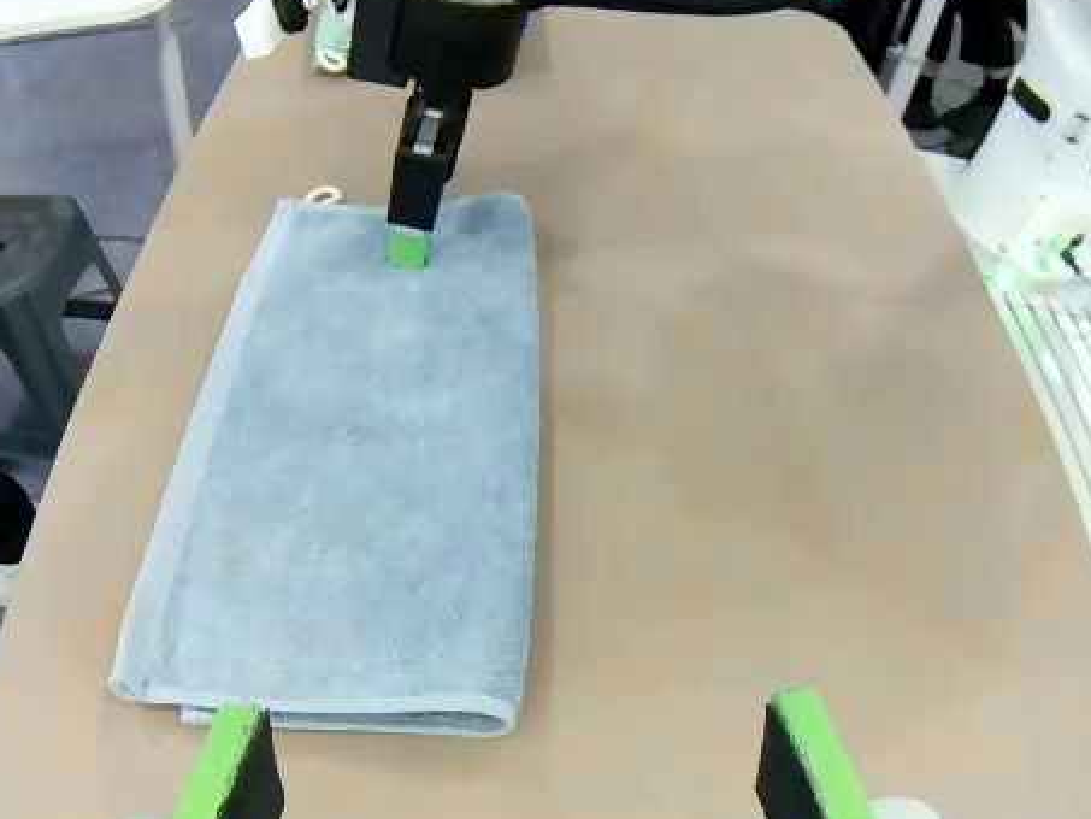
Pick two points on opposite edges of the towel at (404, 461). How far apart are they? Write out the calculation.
Actual size ≈ 18.9 cm
Opposite edges: (180, 451), (539, 468)
Apparent size = √((539 - 180)² + (468 - 451)²) = 359 px
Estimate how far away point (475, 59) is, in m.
0.418
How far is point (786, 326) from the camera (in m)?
0.530
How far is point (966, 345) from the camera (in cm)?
53.8
